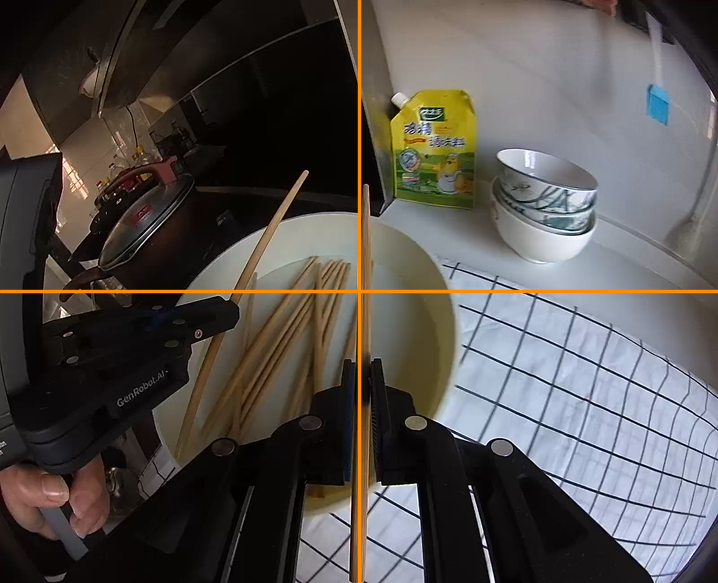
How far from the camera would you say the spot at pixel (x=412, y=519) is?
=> Approximately 17.1 centimeters
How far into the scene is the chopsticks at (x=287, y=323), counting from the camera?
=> Approximately 27.7 centimeters
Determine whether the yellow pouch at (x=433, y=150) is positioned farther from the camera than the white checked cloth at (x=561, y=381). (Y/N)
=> Y
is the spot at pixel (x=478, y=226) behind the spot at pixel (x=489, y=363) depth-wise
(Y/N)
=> Y
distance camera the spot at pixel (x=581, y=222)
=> Approximately 20.1 centimeters
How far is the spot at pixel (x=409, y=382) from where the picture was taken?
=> Approximately 22.1 centimeters
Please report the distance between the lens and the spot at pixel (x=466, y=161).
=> Approximately 32.3 centimeters
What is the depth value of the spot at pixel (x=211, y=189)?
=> Approximately 67.1 centimeters
